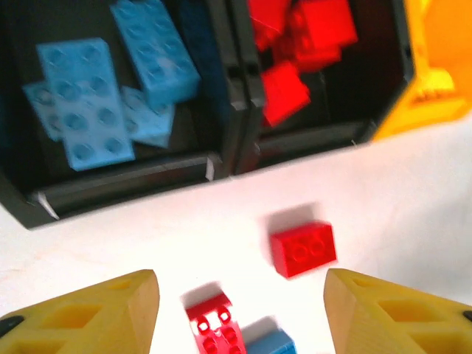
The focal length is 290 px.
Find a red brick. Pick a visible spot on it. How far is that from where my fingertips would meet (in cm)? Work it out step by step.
Where the fingertips would meet: at (241, 284), depth: about 9.4 cm
Red brick: at (303, 248), depth: about 22.6 cm
Ahead = object depth - fingertip depth = 22.6 - 9.4 = 13.2 cm
Right of the fingertips: about 5.1 cm
Down from the fingertips: about 2.2 cm
Total distance = sqrt(ahead^2 + right^2 + down^2) = sqrt(13.2^2 + 5.1^2 + 2.2^2) = 14.3 cm
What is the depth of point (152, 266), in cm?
20.7
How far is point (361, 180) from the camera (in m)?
0.271
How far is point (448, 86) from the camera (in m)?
0.263
